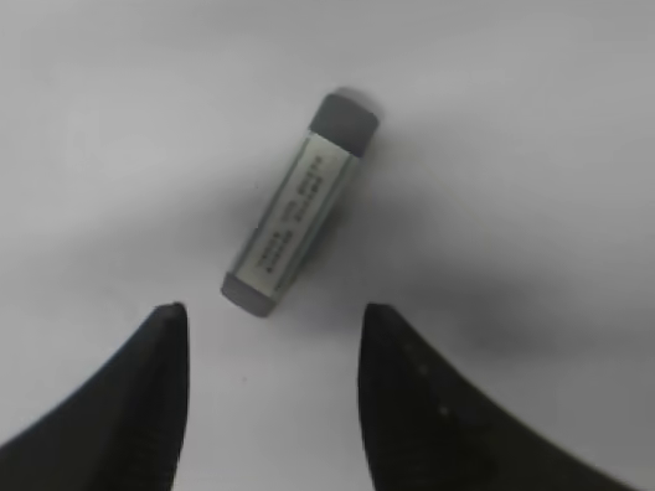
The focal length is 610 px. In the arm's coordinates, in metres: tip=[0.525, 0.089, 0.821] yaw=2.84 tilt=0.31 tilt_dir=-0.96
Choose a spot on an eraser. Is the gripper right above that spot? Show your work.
Eraser: pixel (300, 202)
Going straight down, the gripper lands at: (313, 284)
Gap right in the picture ≈ -0.002 m
Gap up in the picture ≈ 0.026 m
Picture right, in the arm's axes = (cos(yaw), sin(yaw)) = (cos(2.84), sin(2.84)) = (-0.955, 0.297)
Picture up, in the arm's axes = (-sin(yaw), cos(yaw)) = (-0.297, -0.955)
Move = gap right × picture right + gap up × picture up = -0.002 × (-0.955, 0.297) + 0.026 × (-0.297, -0.955) = (-0.006, -0.025) m
Goal = tip + move = (0.525, 0.089) + (-0.006, -0.025) = (0.519, 0.064) m
Length of the move = √((-0.006)² + (-0.025)²) = 0.026 m
Lined up (within 0.02 m)? 0.026 ≥ 0.02, so no
